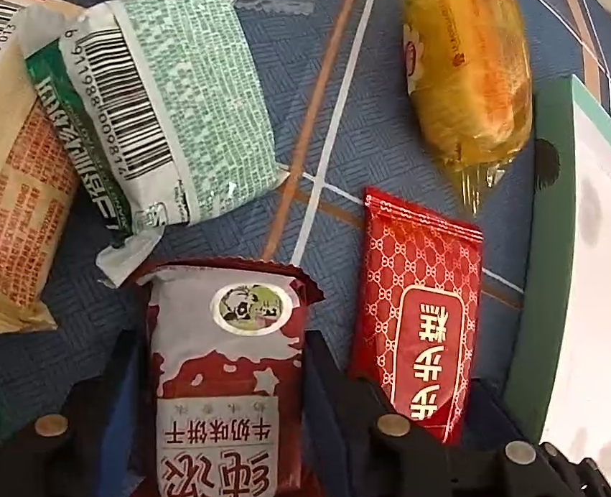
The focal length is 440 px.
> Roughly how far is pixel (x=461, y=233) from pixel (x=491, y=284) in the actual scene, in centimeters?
Pixel (x=461, y=233) and pixel (x=491, y=284) sit about 3.3 centimetres from each other.
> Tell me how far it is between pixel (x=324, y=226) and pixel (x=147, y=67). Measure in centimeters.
Going straight from pixel (x=324, y=226) to pixel (x=147, y=67) covers 8.3 centimetres.
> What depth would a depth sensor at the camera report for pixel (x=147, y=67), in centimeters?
The estimated depth of pixel (x=147, y=67) from the camera is 8.8 centimetres.
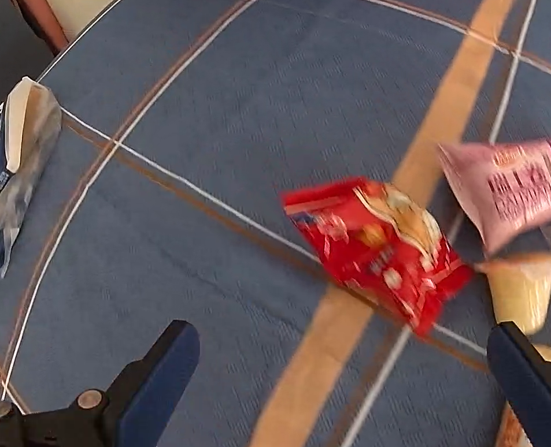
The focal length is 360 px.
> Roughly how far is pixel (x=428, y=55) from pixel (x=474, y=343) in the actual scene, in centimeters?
Pixel (x=428, y=55) and pixel (x=474, y=343) sit about 20.5 centimetres from each other.
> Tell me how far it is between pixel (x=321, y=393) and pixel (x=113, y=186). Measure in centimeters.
Going straight from pixel (x=321, y=393) to pixel (x=113, y=186) covers 19.4 centimetres.
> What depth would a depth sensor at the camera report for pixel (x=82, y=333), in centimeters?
The estimated depth of pixel (x=82, y=333) from the camera is 20.3 centimetres.
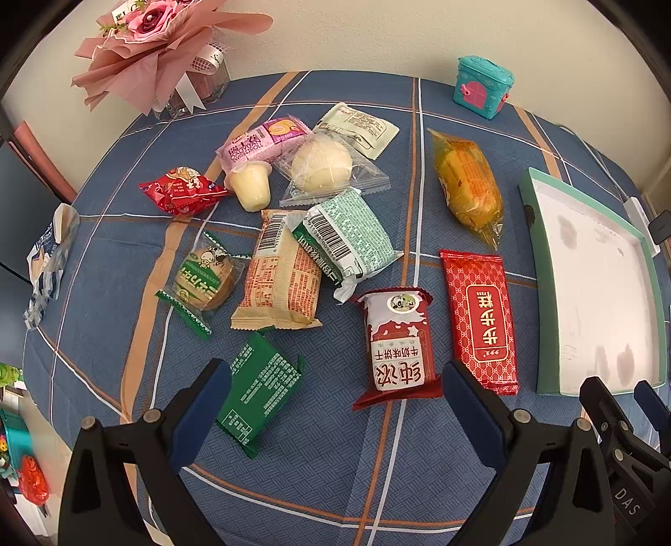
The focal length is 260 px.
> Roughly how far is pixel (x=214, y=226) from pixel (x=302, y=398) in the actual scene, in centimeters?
Pixel (x=214, y=226) and pixel (x=302, y=398) sit about 17.8 centimetres from each other.
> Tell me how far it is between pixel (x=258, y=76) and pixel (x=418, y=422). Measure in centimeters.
Going straight from pixel (x=258, y=76) to pixel (x=418, y=422) covers 60.4 centimetres.
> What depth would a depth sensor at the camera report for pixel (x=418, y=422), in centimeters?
The estimated depth of pixel (x=418, y=422) from the camera is 15.6 centimetres.
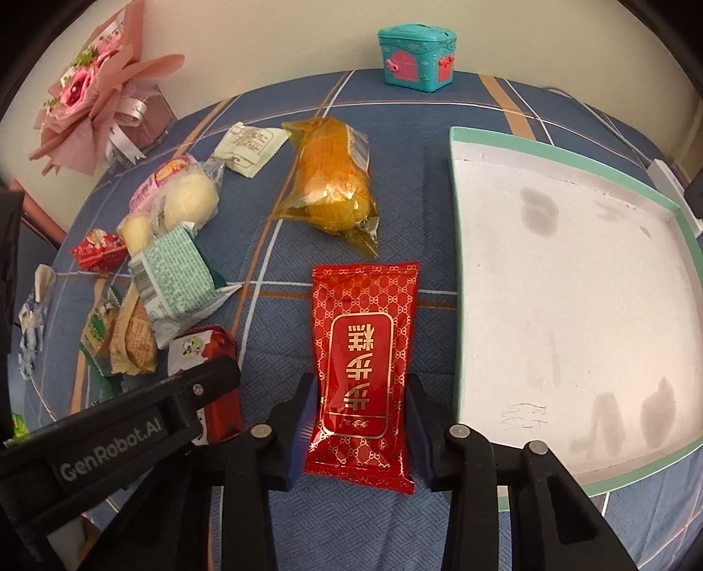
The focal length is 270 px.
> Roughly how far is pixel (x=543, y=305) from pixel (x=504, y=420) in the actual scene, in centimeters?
Pixel (x=543, y=305) and pixel (x=504, y=420) sit about 7.0 centimetres from each other.
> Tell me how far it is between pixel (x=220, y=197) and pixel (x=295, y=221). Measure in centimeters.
Going straight from pixel (x=220, y=197) to pixel (x=295, y=221) covers 9.8 centimetres.
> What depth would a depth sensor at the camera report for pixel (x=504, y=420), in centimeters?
The estimated depth of pixel (x=504, y=420) from the camera is 11.4 centimetres.
